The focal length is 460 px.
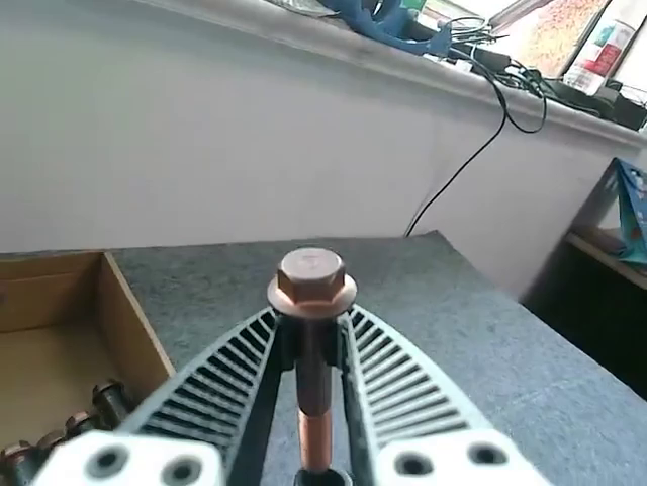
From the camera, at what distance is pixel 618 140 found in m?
0.880

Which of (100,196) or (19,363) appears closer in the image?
(19,363)

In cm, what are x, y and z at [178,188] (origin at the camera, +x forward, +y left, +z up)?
(43.8, 14.0, 5.2)

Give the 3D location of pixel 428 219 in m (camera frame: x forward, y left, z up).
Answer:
(0.697, -0.159, 0.037)

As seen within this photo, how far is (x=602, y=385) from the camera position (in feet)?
1.721

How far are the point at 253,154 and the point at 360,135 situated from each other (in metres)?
0.136

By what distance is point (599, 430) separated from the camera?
0.453 metres

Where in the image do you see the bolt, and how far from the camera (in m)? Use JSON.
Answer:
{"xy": [311, 282], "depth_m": 0.107}

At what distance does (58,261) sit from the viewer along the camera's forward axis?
0.306m

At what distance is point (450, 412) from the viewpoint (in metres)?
0.082

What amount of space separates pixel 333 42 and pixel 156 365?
31.4cm

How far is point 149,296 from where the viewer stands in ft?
1.296

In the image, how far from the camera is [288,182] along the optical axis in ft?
1.668

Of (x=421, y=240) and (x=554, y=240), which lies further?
(x=554, y=240)

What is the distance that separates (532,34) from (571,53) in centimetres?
38.4

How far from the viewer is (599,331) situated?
3.677 ft

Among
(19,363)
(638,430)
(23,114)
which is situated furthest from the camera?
(638,430)

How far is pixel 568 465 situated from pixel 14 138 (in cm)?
52.3
